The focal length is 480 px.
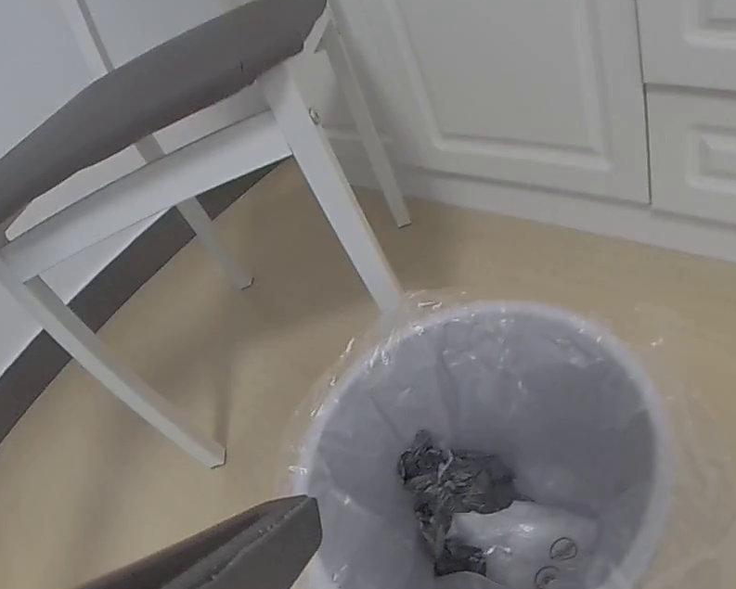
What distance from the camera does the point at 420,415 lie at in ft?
1.22

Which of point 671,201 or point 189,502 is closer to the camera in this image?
point 671,201

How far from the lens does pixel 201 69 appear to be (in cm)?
32.5

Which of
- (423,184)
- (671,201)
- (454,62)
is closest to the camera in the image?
(671,201)

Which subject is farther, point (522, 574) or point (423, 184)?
point (423, 184)

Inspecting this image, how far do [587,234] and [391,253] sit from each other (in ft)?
1.10

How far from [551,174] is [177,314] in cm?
75.9

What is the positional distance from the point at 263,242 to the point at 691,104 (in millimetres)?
851

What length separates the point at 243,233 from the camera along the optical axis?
3.635 feet

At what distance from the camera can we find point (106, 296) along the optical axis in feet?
3.59

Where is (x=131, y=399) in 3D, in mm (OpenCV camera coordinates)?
(-283, 122, 569)

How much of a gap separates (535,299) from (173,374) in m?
0.63

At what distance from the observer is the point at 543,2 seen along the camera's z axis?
0.45 meters

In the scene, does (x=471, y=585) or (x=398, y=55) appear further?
(x=398, y=55)

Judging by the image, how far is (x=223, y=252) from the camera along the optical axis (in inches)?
35.46

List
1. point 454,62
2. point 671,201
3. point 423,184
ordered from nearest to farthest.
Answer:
point 671,201 → point 454,62 → point 423,184

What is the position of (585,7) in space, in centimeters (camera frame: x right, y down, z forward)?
(21.0, -30.4, 41.6)

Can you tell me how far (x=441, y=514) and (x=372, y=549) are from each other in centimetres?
7.7

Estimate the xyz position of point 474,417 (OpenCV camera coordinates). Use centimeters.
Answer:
(8.2, 10.0, 37.7)

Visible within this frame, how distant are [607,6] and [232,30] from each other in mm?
369

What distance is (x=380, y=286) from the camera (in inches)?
18.99

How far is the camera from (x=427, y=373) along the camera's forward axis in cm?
35.6

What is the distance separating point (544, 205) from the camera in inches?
27.47
